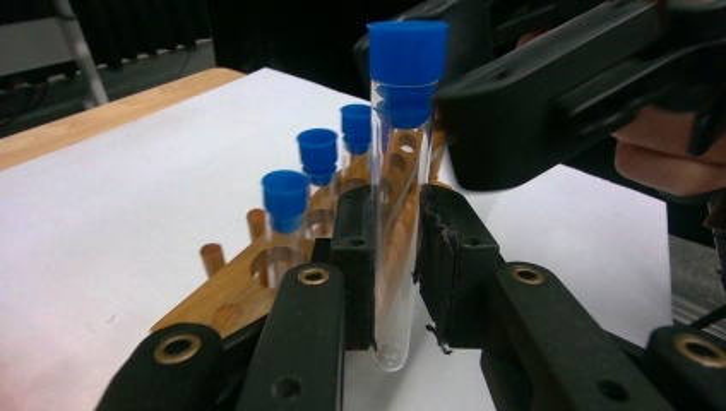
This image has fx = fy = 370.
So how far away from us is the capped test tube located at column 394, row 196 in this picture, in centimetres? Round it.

Its depth is about 8 centimetres.

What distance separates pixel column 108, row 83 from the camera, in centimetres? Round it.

The depth is 186 centimetres.

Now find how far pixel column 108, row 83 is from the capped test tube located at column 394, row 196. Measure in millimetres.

I'd say 2281 millimetres.

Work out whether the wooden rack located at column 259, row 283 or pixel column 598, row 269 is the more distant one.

pixel column 598, row 269

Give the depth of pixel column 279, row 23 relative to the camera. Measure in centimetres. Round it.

119 centimetres, roughly.

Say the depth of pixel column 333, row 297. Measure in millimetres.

Roughly 65 millimetres.

